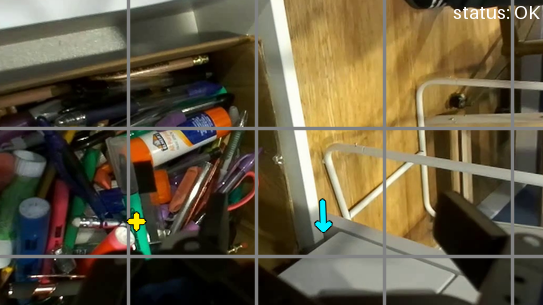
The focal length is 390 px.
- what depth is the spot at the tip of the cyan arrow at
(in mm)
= 350
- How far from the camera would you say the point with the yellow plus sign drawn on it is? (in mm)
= 272
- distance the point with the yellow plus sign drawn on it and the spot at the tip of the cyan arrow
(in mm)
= 165
